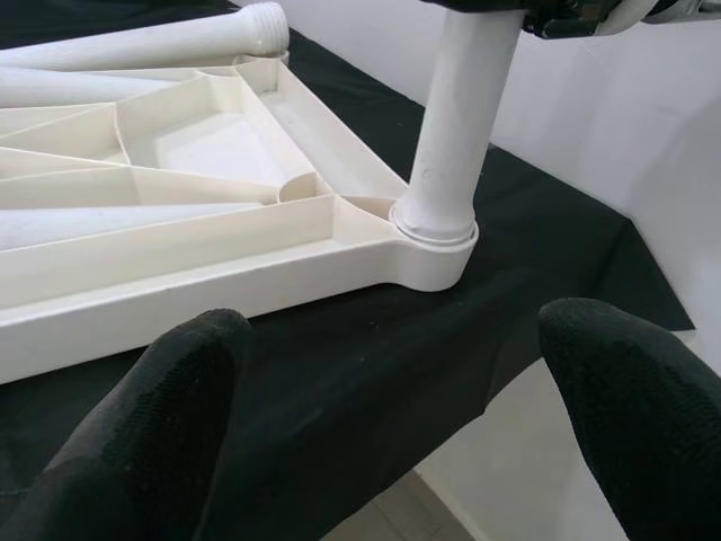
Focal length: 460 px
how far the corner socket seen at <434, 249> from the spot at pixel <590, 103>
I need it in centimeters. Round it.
The 3D distance between the corner socket seen at <434, 249> and the spot at pixel <590, 103> comes to 24 centimeters.
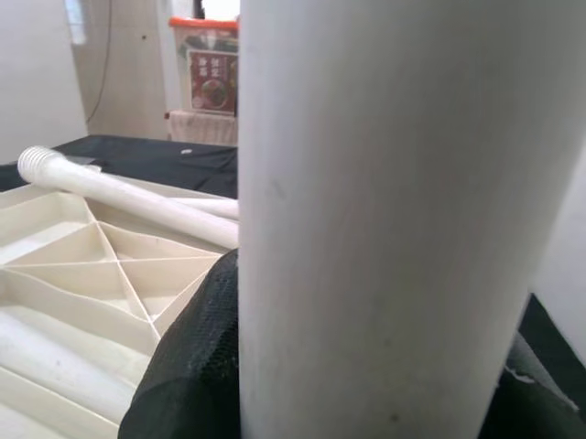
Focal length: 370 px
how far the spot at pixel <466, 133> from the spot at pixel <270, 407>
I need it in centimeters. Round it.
The 3D distance between the spot at pixel <466, 133> and the spot at pixel <270, 407> comes to 5 centimeters.
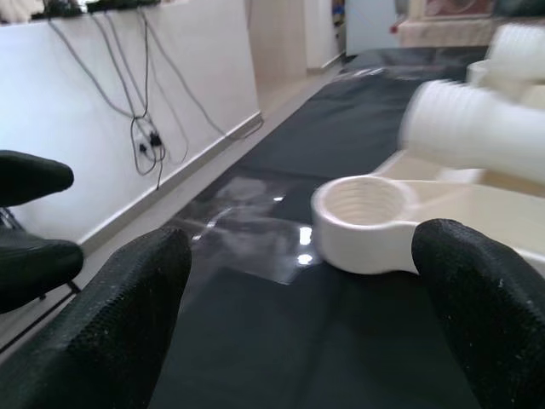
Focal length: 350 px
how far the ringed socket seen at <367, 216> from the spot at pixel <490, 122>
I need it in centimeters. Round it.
The 3D distance between the ringed socket seen at <367, 216> and the spot at pixel <490, 122> comes to 8 centimeters.
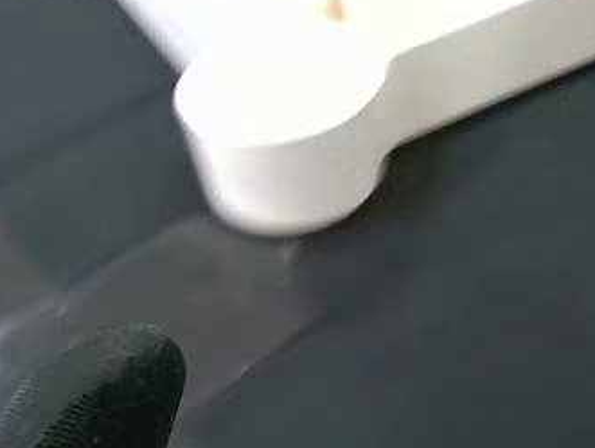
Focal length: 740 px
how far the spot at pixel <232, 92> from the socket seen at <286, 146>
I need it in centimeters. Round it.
The 3D distance between the spot at pixel <232, 92> and the socket seen at <286, 146> comes to 3 centimeters.
